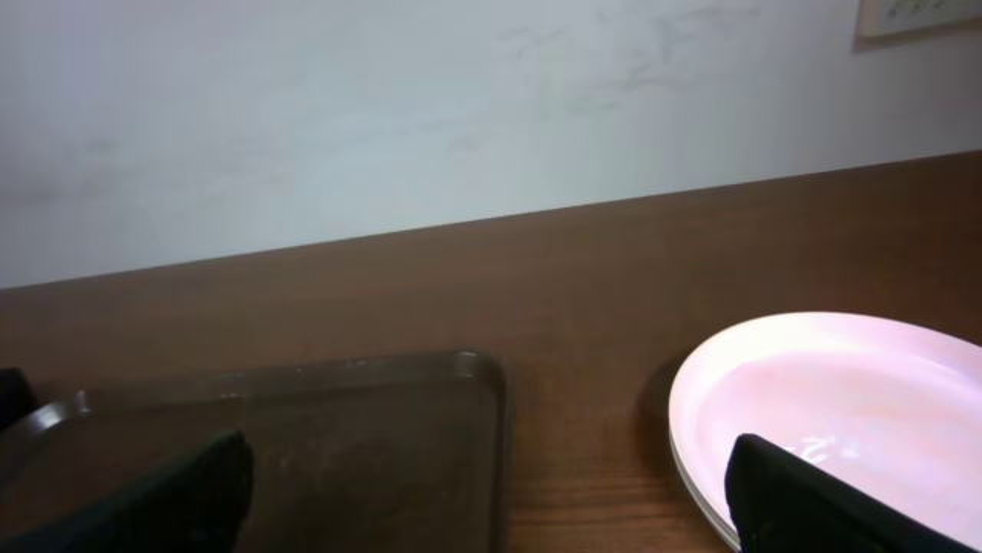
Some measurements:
Operator: To get my fingers lined up with the plate at (853,386), which way and how far do I move sideways?
Robot: 21.8 centimeters to the right
Operator: State the lateral offset of the black tray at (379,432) with respect to the gripper tips.
Robot: 7.4 centimeters to the left
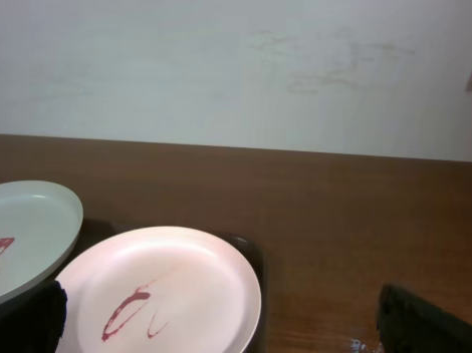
Operator: To get my fingers lined up with the black tray at (97,230), which way and how far do I move sideways?
Robot: 15.0 centimeters to the left
Operator: State the lateral offset of the white plate at (160,285) with respect to the gripper tips.
Robot: 5.9 centimeters to the left
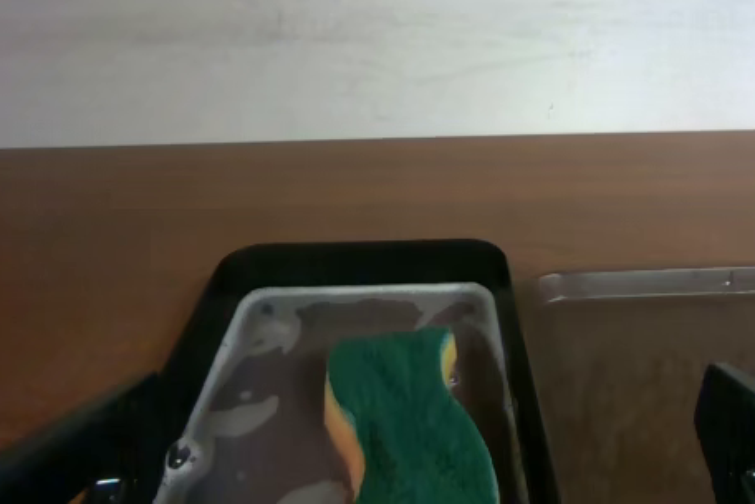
Operator: To get my fingers lined up with the green-and-yellow sponge, which way and how far do I move sideways?
Robot: 1.4 centimeters to the left
